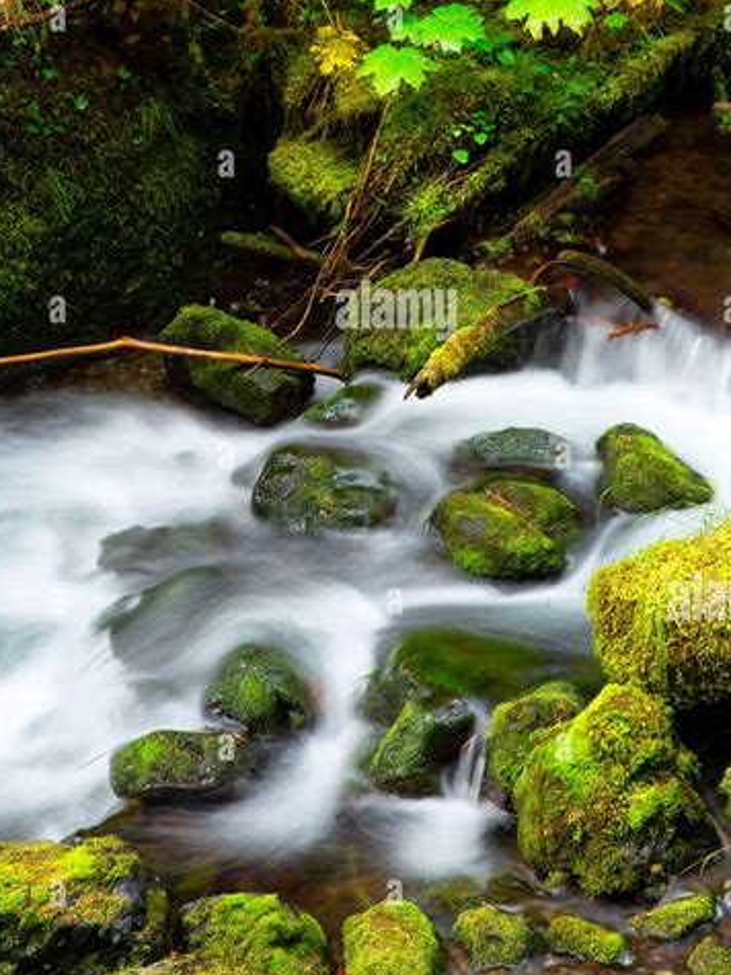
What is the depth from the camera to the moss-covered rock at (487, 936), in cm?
404.3
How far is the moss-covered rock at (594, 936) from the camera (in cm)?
401.2
